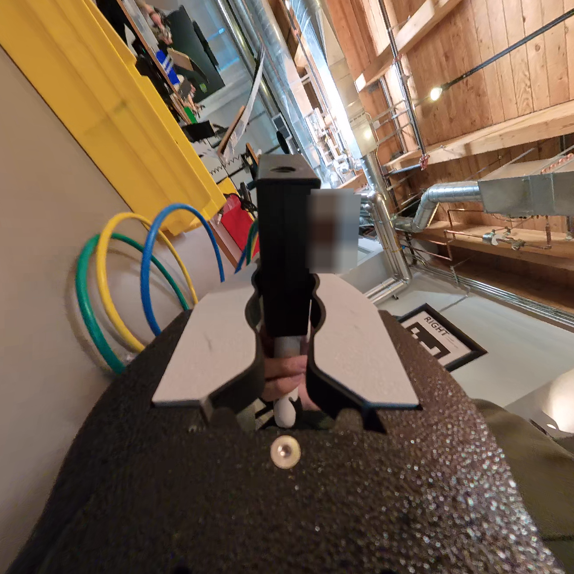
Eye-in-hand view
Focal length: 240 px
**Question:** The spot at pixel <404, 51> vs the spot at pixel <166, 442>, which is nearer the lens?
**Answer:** The spot at pixel <166, 442>

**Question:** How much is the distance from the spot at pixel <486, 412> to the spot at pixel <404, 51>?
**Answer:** ~379.4 centimeters

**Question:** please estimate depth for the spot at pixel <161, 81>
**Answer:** ~294.2 centimeters

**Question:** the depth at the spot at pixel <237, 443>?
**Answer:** ~5.0 centimeters

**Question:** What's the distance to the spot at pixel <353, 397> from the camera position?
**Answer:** ~6.4 centimeters

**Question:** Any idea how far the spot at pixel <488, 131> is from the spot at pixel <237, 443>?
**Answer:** ~348.0 centimeters

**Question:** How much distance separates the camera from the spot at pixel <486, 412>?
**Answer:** ~31.5 centimeters

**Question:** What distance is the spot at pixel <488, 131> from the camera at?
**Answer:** ~240.2 centimeters

